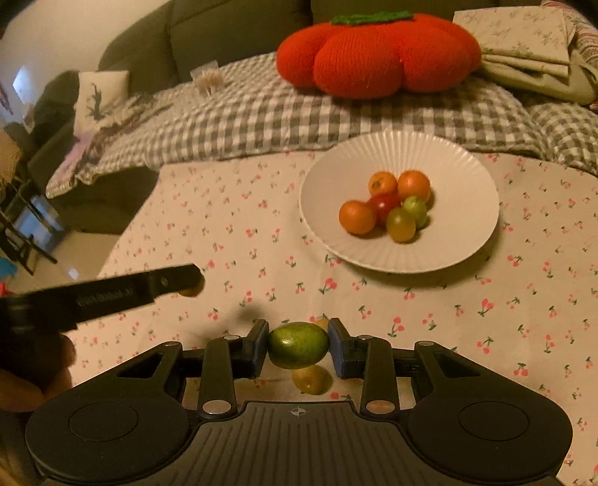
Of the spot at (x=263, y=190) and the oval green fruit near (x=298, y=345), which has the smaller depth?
The oval green fruit near (x=298, y=345)

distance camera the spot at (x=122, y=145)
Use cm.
Roughly 60.8cm

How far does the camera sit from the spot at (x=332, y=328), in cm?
Roughly 12.0cm

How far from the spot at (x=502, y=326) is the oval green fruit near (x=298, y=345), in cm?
Roughly 19.9cm

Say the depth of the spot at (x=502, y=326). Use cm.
Roughly 19.5cm

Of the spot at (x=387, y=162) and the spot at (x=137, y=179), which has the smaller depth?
The spot at (x=387, y=162)

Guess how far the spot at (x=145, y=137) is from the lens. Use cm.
Roughly 56.2cm

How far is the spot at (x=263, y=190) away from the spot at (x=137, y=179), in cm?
Roughly 43.5cm

